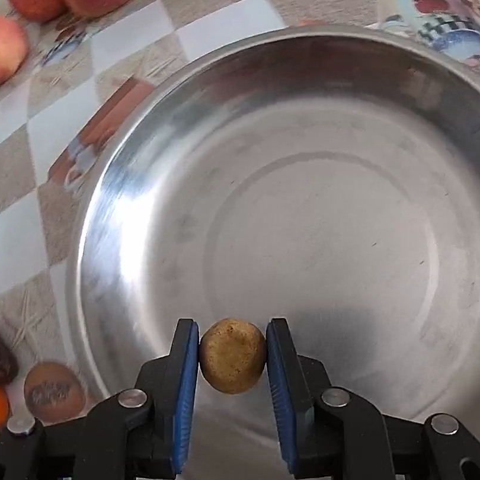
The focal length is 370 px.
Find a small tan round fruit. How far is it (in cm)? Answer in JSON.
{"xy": [233, 355], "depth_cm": 10.8}
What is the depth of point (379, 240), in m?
0.16
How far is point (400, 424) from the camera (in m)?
0.07
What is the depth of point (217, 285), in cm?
17.4
